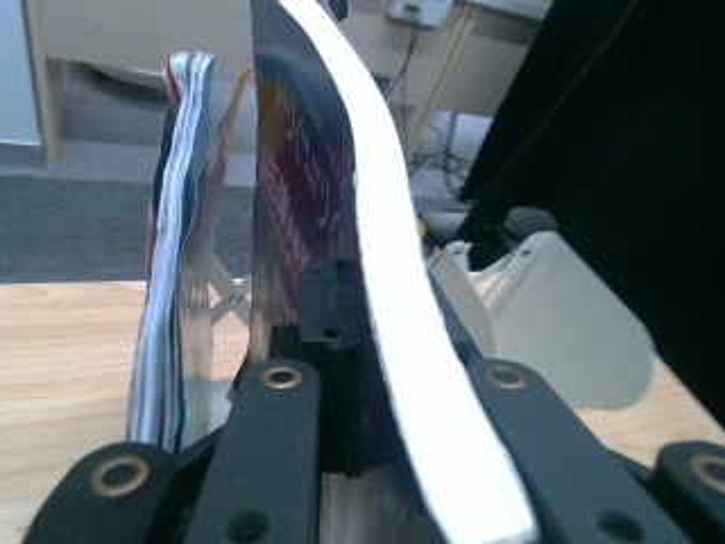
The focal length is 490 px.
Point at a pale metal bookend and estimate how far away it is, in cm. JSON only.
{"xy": [544, 320], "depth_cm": 40.8}
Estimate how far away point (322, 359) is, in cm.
8.1
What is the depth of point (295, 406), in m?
0.067
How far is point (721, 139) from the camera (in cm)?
113.2
